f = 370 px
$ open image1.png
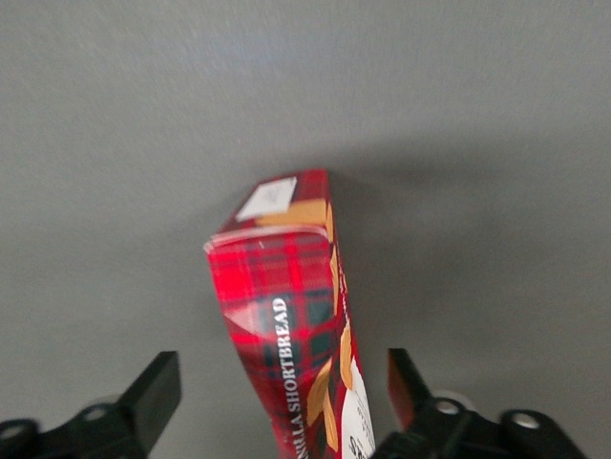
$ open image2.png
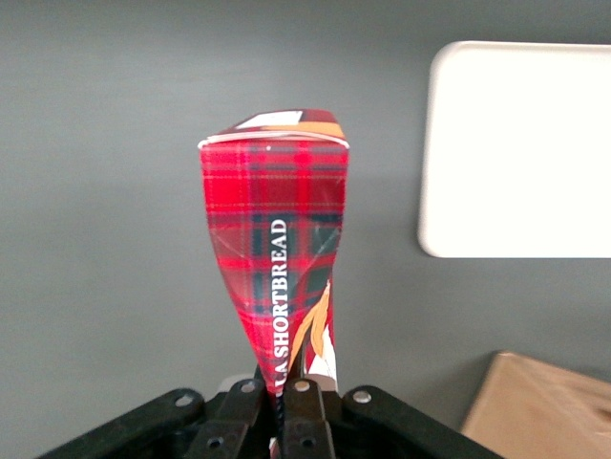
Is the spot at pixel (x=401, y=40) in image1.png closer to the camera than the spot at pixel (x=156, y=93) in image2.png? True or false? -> True.
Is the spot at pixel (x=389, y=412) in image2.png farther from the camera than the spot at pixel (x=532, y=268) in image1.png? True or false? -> False.
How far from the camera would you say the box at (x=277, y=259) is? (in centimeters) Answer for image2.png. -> 11.0 cm.
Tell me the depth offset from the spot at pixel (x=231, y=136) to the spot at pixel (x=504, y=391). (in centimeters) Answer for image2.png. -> 40.6 cm.
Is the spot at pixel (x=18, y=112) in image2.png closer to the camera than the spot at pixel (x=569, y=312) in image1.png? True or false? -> False.
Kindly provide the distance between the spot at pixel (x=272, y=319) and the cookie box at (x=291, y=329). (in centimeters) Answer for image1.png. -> 0.7 cm.
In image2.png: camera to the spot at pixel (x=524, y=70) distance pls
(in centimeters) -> 44.6 cm.
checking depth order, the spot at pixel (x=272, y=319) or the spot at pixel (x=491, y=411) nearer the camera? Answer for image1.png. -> The spot at pixel (x=272, y=319).
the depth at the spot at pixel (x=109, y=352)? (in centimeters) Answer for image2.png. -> 51.4 cm.
